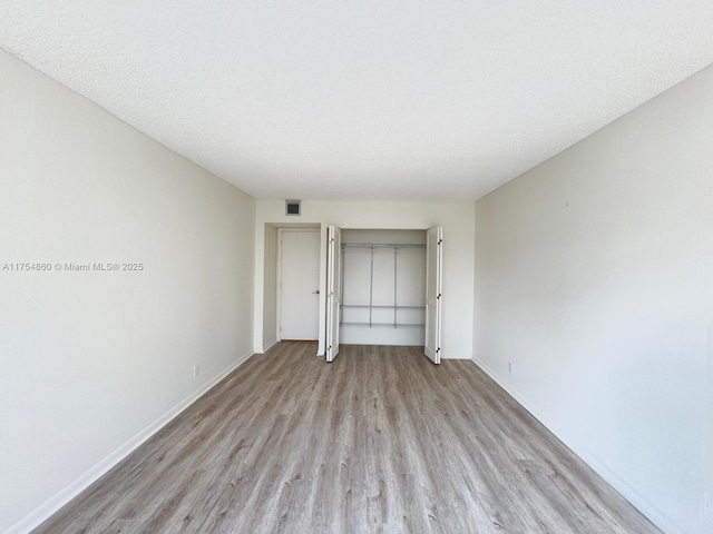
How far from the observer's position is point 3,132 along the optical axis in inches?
57.0

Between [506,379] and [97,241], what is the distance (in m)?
4.05

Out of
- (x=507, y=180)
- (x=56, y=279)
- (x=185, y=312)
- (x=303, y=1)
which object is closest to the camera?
(x=303, y=1)

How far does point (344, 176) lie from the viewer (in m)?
3.42

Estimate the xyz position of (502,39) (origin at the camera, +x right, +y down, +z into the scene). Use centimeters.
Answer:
(65, -101, 134)

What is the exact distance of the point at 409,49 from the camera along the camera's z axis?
55.3 inches

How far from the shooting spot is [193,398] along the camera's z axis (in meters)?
3.04

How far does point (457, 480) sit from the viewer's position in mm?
2018

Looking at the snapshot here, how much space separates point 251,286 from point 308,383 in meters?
1.76

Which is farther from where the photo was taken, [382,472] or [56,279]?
[382,472]

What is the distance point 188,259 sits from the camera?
297cm

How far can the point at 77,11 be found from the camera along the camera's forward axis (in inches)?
47.7

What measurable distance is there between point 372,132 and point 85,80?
5.73 feet

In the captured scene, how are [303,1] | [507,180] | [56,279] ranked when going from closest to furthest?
[303,1] → [56,279] → [507,180]

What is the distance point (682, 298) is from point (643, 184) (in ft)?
2.35

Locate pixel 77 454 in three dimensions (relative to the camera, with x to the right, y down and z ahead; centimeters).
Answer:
(-170, 114, 183)

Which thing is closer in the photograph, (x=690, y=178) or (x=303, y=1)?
(x=303, y=1)

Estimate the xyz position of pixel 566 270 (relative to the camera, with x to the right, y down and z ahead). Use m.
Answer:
(1.75, 0.03, 2.51)

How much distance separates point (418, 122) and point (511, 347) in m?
2.68

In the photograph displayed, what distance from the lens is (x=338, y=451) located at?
7.56 feet

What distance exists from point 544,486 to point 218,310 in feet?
11.2

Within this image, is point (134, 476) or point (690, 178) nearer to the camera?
point (690, 178)

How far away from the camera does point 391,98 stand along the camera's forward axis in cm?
181
